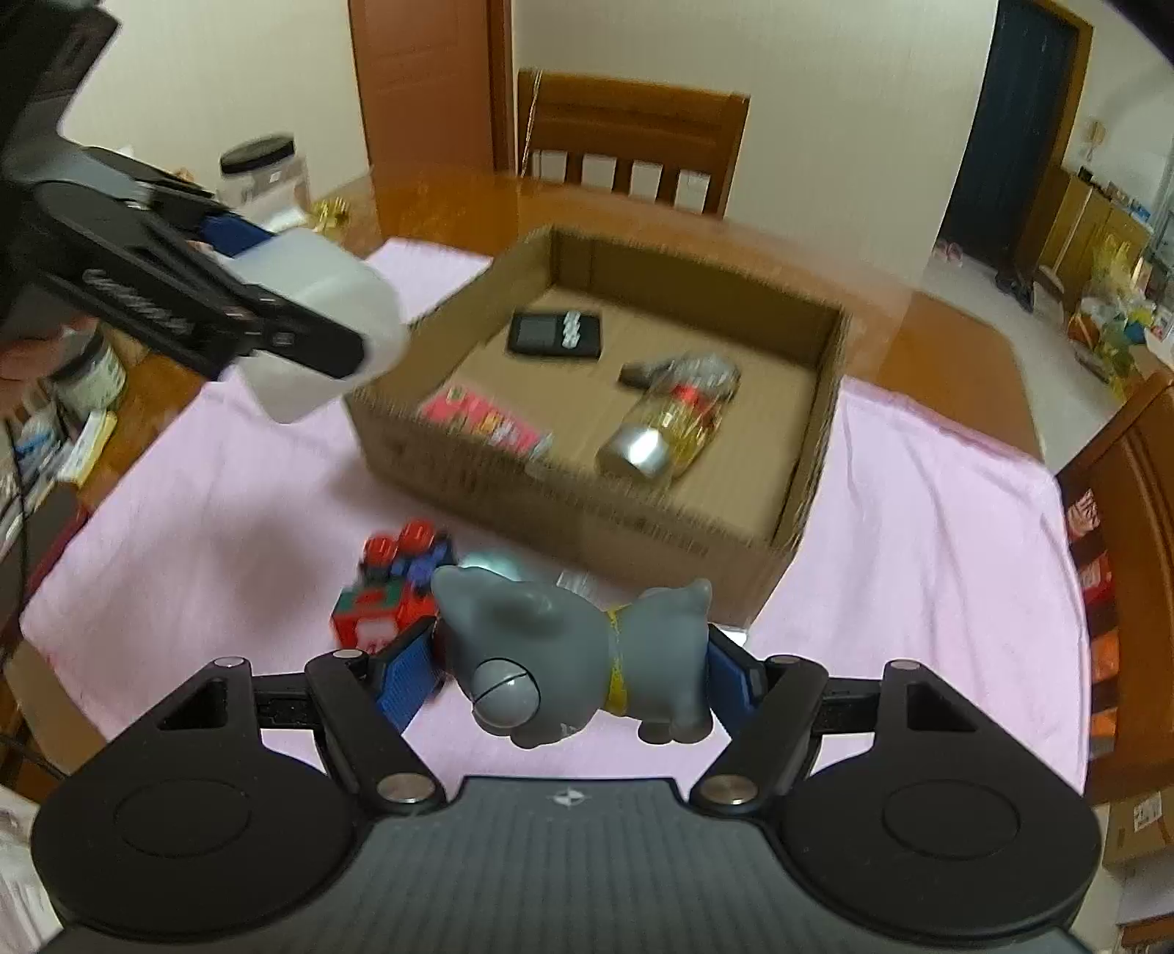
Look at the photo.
Which side of the image would the red toy train move toward on its way to the pink cloth at (918, 529), the left or the right?
Answer: right
Which side of the cardboard box at (808, 470) is the red toy train on in the image, left or right?
Answer: left
Toward the grey toy animal: does the cardboard box at (808, 470) go closer to the camera or farther from the camera?
Answer: closer
Tell me: is the grey toy animal closer to or farther from the camera than the black timer?
Answer: closer
